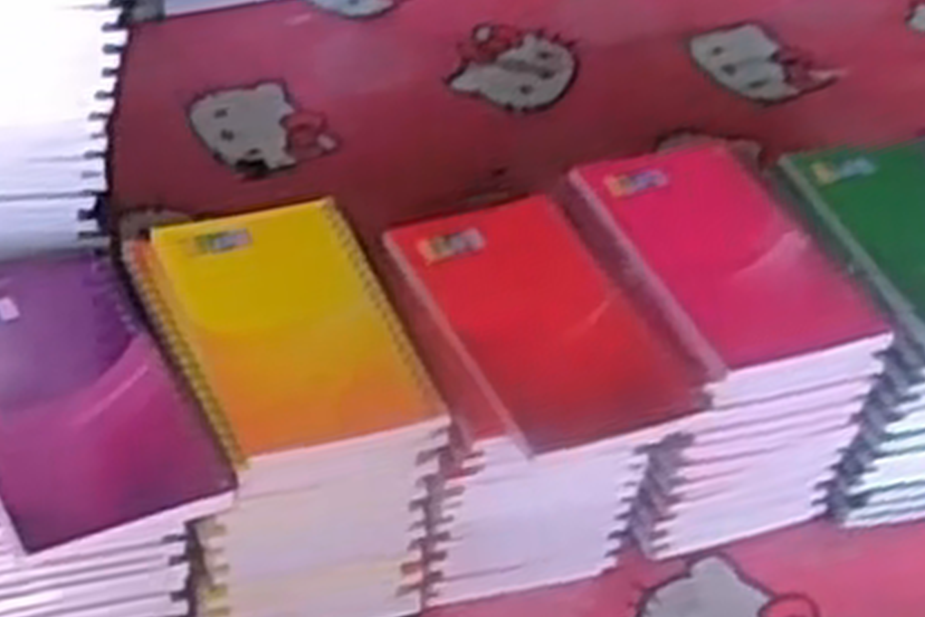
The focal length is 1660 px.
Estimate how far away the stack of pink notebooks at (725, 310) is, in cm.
74.0
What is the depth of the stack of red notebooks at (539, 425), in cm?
70.3
